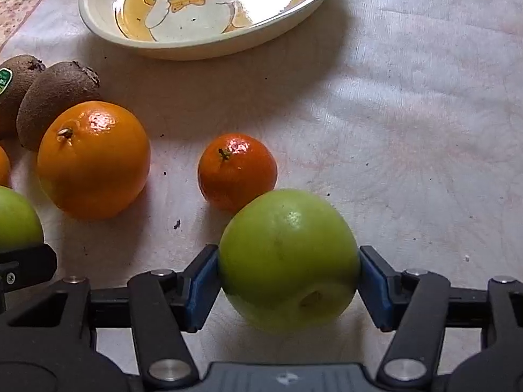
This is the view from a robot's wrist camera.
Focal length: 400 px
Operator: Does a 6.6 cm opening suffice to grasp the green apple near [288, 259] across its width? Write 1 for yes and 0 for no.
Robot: 1
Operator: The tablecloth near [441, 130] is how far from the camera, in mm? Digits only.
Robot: 209
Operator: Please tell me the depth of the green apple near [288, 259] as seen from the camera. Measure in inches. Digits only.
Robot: 4.5
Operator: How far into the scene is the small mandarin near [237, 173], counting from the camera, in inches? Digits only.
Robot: 6.9
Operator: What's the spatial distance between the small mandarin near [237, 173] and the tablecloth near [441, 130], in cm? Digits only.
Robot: 11.4
